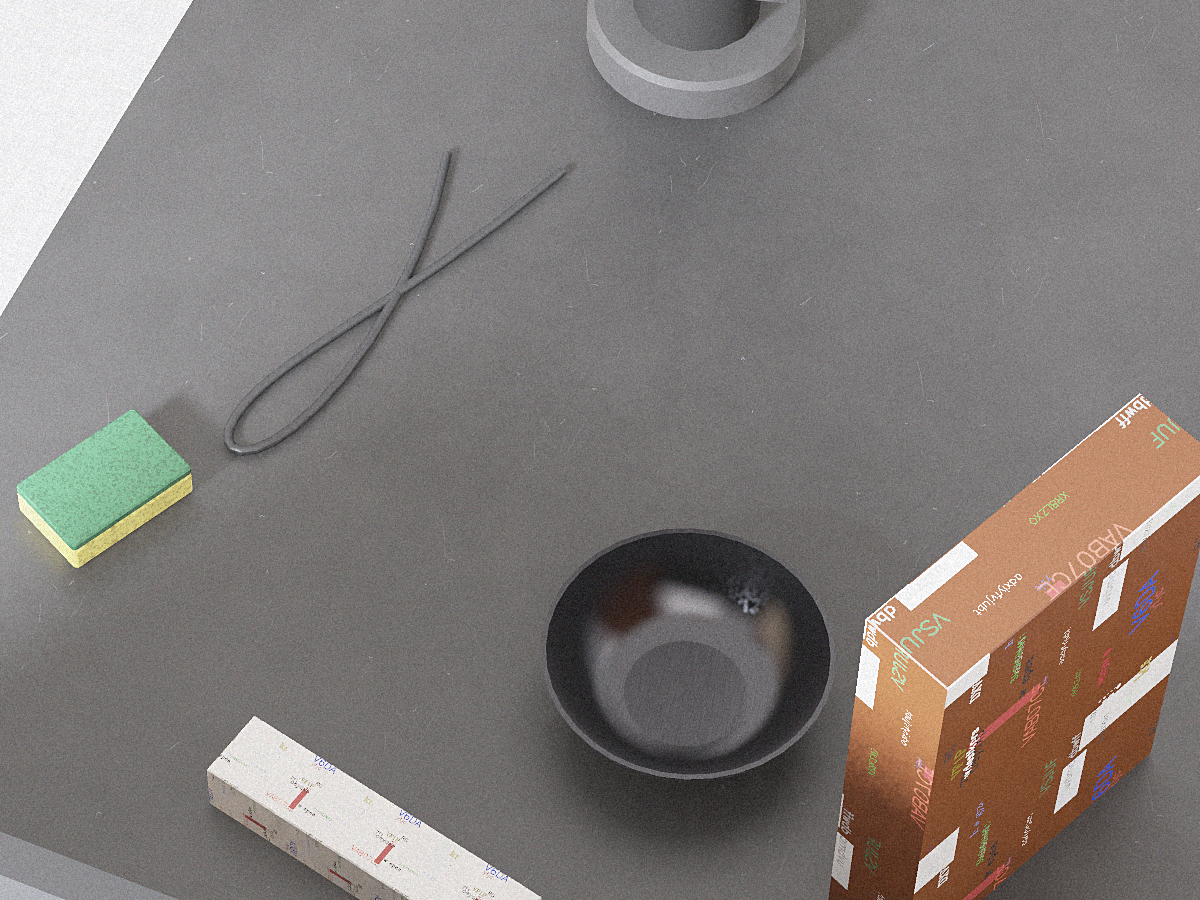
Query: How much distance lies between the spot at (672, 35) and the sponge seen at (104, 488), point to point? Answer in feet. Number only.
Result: 1.5
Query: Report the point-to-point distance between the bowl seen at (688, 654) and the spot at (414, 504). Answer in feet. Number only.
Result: 0.6
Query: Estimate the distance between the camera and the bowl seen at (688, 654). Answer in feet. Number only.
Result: 8.3
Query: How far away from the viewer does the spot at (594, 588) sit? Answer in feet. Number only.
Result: 8.3
